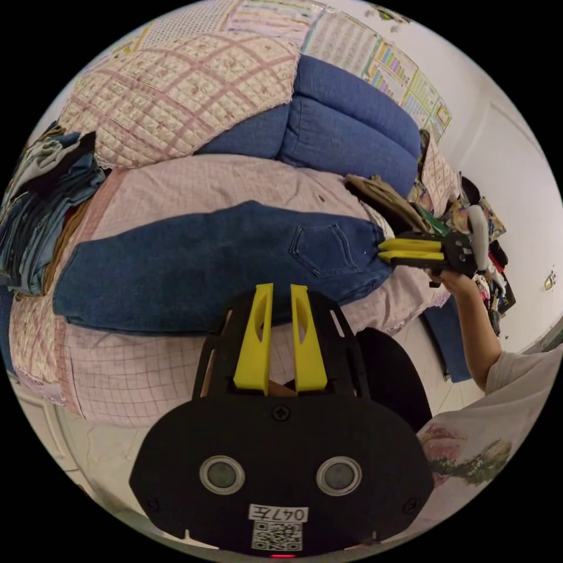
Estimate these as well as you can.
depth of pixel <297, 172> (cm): 57.5
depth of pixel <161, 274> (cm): 21.3
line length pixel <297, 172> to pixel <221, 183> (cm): 34.0
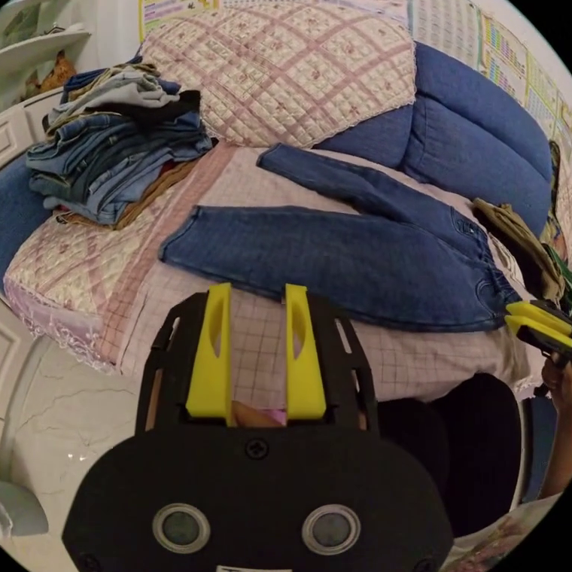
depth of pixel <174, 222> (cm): 36.5
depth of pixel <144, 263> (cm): 29.8
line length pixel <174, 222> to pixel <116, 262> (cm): 13.5
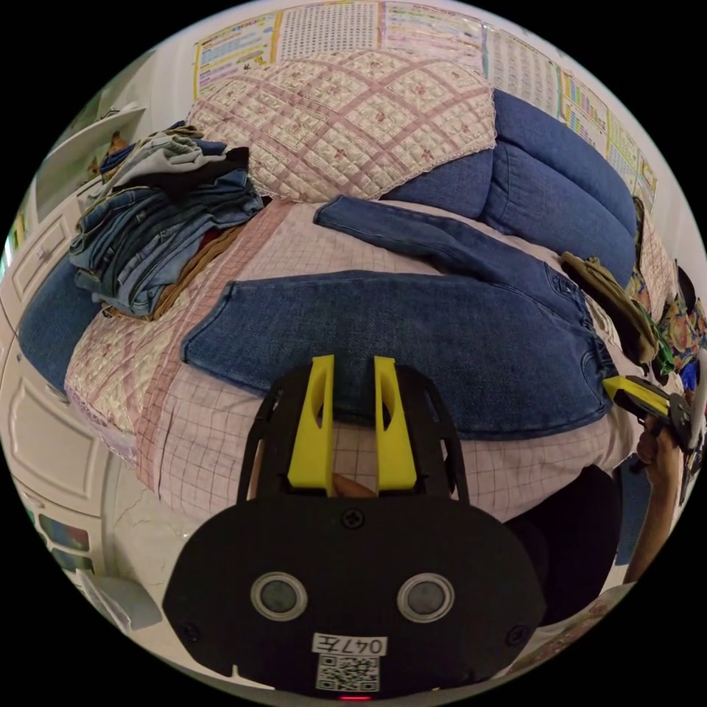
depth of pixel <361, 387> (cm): 19.0
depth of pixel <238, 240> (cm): 38.5
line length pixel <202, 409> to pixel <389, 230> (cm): 44.6
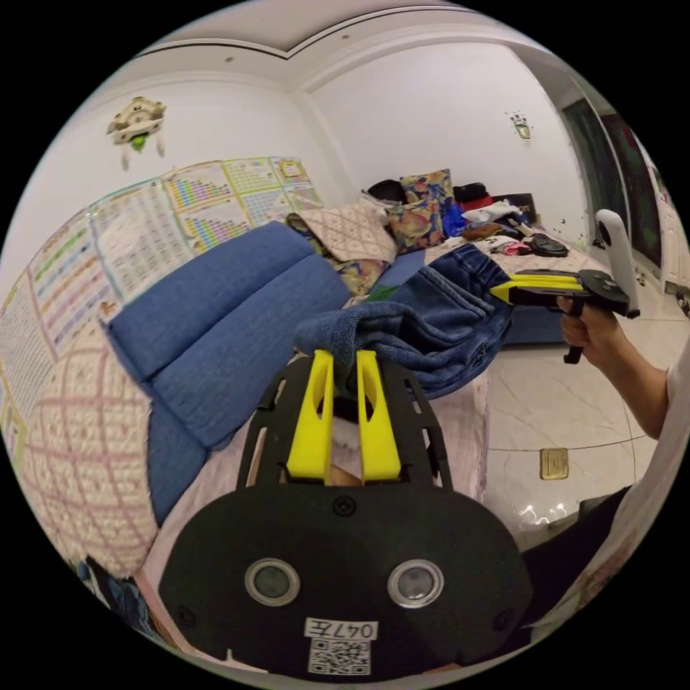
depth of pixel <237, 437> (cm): 58.5
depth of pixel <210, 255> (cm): 67.8
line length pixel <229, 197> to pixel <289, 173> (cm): 70.1
